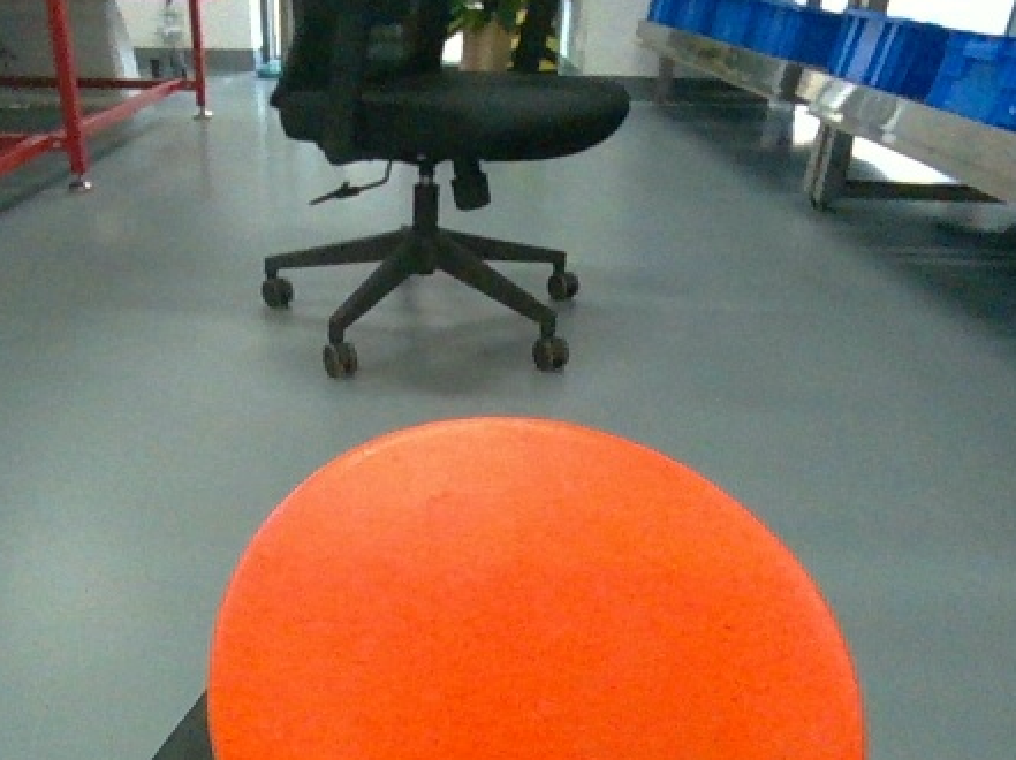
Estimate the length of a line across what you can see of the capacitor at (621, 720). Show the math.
Physical span ≈ 4.6 cm
Edges: (210, 720), (865, 720)
Apparent span = 865 - 210 = 655 px
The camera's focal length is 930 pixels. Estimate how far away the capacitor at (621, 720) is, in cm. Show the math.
Depth = focal length × physical span / apparent span = 930 × 4.6 / 655 = 6.5 cm
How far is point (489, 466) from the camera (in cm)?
7.0
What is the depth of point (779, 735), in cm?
6.2
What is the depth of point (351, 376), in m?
1.569
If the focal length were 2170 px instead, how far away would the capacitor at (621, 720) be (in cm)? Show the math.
Depth = focal length × physical span / apparent span = 2170 × 4.6 / 655 = 15.2 cm
